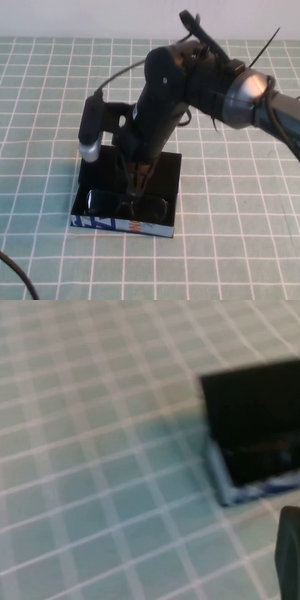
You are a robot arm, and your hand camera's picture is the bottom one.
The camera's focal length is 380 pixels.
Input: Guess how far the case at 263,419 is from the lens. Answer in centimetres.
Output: 35.4
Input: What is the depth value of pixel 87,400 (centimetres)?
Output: 45.5
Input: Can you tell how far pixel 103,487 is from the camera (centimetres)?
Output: 38.4
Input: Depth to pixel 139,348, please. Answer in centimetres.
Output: 50.8
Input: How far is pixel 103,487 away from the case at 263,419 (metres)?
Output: 0.170
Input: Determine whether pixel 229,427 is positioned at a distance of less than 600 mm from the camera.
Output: yes
